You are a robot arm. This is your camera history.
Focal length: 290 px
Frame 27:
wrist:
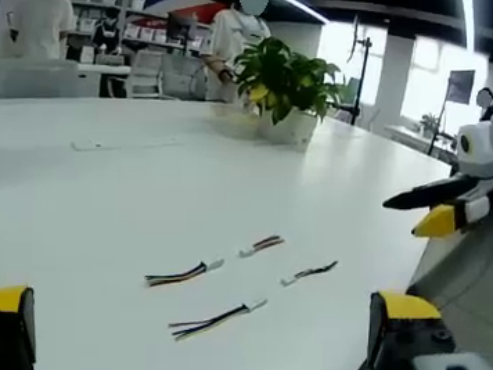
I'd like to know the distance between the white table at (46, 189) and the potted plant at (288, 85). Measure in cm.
approx. 70.9 centimetres

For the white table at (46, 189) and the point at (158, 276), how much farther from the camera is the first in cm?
approx. 8.0 centimetres

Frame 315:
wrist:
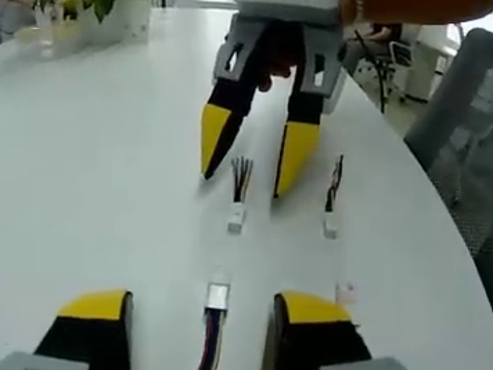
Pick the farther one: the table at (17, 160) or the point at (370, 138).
the point at (370, 138)

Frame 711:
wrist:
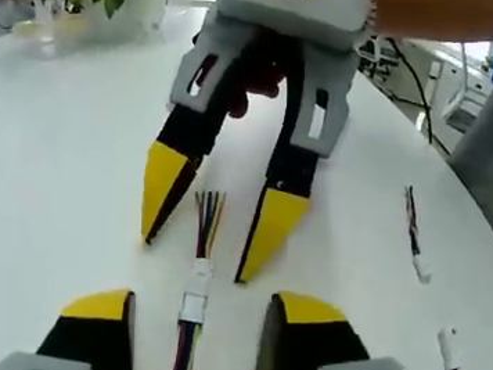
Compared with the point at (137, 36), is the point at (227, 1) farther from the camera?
no

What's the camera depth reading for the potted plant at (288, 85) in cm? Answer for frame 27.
approx. 83.7 centimetres

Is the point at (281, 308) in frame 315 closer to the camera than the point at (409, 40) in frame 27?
yes

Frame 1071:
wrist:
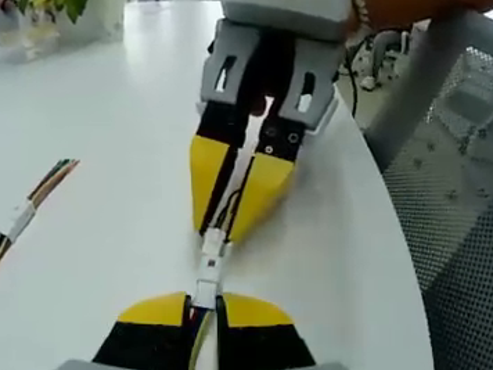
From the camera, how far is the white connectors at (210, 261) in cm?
approx. 13.9 centimetres

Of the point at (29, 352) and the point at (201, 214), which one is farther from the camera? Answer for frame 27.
the point at (201, 214)

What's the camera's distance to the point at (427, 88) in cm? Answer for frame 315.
approx. 308.3 centimetres

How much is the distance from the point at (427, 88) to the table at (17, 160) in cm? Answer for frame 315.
approx. 402.0 centimetres

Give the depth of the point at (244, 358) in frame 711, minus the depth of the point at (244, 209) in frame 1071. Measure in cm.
-3.4 centimetres

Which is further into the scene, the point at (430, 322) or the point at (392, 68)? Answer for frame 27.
the point at (392, 68)

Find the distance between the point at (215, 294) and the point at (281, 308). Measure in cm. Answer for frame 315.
approx. 4.5 centimetres

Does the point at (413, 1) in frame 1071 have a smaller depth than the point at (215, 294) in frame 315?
no

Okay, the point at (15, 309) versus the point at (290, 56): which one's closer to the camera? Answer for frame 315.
the point at (15, 309)

